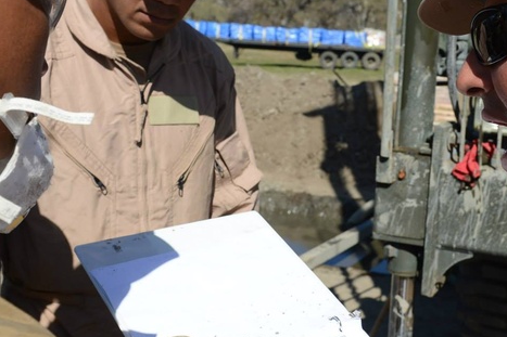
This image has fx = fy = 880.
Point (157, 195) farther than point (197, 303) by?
21.5 centimetres.

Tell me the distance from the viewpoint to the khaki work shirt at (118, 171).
108.5 centimetres.

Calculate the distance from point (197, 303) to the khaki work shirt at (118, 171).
26.3 centimetres.

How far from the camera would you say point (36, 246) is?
104.4 centimetres.

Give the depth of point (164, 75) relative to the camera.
114.7 centimetres.

